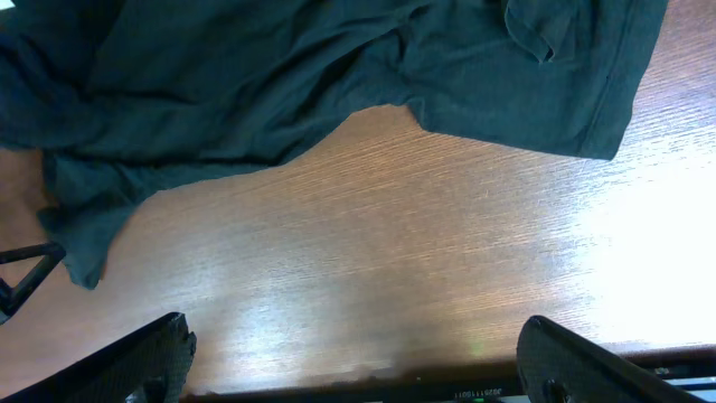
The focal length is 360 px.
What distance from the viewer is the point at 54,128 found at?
35.2cm

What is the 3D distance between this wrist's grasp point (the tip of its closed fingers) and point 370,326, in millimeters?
294

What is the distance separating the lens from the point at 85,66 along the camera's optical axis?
321 millimetres

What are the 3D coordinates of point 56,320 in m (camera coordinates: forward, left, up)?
(0.507, 0.421, -0.170)

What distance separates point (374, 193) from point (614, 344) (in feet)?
0.813

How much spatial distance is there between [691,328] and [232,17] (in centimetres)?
44.6

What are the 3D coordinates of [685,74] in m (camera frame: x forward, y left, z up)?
(0.234, -0.215, 0.082)

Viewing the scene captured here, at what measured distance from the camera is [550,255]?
299 mm

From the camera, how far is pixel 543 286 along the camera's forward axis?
31.1 cm

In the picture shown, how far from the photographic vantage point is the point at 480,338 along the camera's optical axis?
345 mm

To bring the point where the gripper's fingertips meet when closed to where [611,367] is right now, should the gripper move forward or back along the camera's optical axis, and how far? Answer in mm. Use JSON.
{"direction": "back", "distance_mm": 30}

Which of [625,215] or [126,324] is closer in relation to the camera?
[625,215]

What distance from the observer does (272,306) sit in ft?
1.299

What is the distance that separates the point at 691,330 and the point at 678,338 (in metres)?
0.012

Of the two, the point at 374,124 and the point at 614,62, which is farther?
the point at 374,124

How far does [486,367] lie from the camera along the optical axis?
1.169 ft

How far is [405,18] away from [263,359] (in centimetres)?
39.1

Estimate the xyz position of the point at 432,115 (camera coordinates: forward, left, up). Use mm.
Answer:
(278, -59, 65)

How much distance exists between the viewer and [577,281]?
0.301 meters

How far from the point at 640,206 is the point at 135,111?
43.2 centimetres

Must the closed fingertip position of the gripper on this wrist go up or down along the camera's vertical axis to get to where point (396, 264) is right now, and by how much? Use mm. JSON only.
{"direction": "down", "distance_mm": 25}

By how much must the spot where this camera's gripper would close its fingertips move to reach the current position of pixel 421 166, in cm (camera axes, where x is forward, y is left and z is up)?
(20.4, -5.5, 6.3)

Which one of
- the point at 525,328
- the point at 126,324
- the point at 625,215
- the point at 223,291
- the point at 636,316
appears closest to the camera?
the point at 525,328

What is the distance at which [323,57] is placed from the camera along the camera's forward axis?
10.65 inches

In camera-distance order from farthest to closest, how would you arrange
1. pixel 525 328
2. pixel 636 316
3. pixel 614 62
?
pixel 636 316 > pixel 614 62 > pixel 525 328

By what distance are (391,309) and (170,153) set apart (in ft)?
0.855

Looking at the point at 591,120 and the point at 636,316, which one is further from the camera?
the point at 636,316
